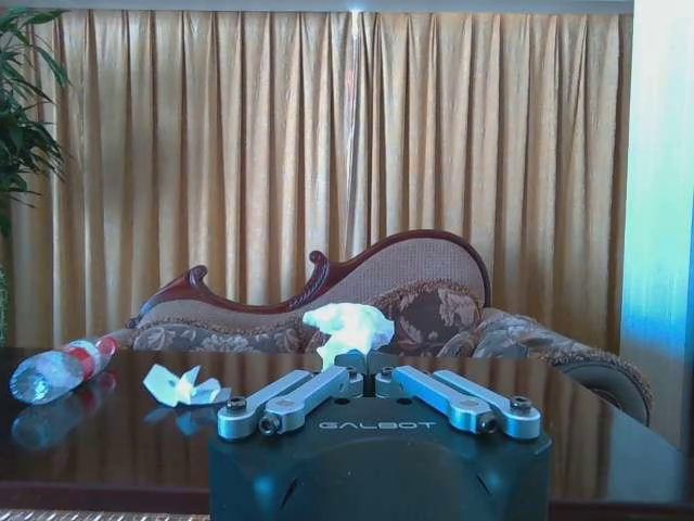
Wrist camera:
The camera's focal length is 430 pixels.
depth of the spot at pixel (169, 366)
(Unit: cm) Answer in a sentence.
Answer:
The estimated depth of the spot at pixel (169, 366) from the camera is 72.1 cm.
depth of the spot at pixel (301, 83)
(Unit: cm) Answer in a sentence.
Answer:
The estimated depth of the spot at pixel (301, 83) from the camera is 249.0 cm.
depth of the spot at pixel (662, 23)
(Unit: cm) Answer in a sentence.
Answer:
The estimated depth of the spot at pixel (662, 23) from the camera is 189.0 cm.
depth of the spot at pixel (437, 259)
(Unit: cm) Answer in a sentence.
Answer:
The estimated depth of the spot at pixel (437, 259) from the camera is 194.6 cm.
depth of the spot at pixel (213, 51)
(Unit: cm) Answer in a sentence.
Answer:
The estimated depth of the spot at pixel (213, 51) from the camera is 248.1 cm.
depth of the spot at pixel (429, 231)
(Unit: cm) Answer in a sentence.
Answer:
The estimated depth of the spot at pixel (429, 231) from the camera is 201.5 cm.
